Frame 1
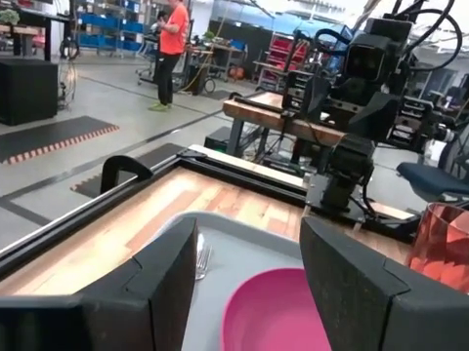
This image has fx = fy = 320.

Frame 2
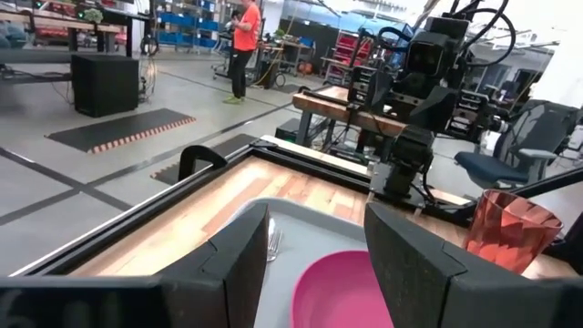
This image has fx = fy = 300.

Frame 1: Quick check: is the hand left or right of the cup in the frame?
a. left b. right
a
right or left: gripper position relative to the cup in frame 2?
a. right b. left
b
